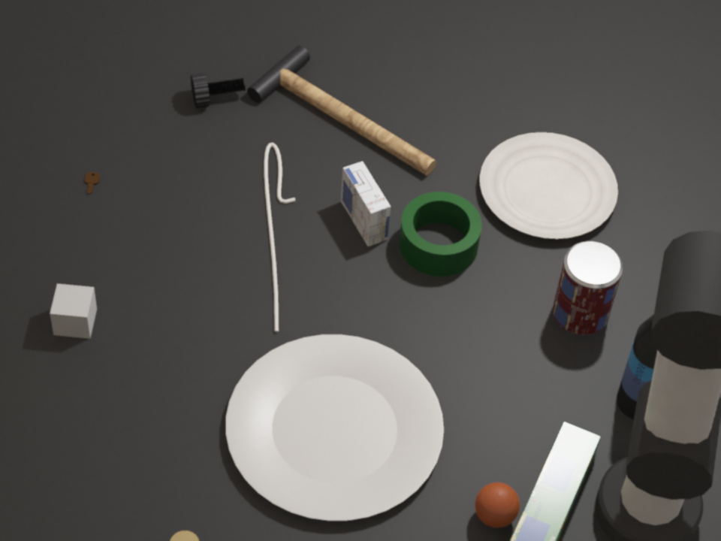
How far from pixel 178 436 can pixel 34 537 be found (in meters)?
0.213

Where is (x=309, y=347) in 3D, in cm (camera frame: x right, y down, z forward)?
(-6.5, 9.8, 208.9)

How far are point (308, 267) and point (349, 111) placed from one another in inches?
10.42

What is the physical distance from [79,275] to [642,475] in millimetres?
787

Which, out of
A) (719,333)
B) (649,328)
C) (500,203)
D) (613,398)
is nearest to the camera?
(719,333)

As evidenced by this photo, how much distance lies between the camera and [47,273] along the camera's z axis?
2.156m

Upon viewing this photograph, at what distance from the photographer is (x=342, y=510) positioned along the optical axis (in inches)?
76.77

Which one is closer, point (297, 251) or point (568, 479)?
point (568, 479)

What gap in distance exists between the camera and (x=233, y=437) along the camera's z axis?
2002mm

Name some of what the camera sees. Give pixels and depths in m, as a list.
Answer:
- bolt [212,89]: 2.330 m

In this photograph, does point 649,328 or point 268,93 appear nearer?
point 649,328

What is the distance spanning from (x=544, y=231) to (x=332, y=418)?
411 mm

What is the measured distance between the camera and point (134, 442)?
2007 millimetres

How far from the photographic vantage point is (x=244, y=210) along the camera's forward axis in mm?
2236

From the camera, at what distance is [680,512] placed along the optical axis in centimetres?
194.5

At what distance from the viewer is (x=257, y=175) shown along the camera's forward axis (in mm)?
2275

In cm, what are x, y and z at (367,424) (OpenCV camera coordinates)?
(0.9, 19.1, 203.4)

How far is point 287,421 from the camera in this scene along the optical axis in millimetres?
2032
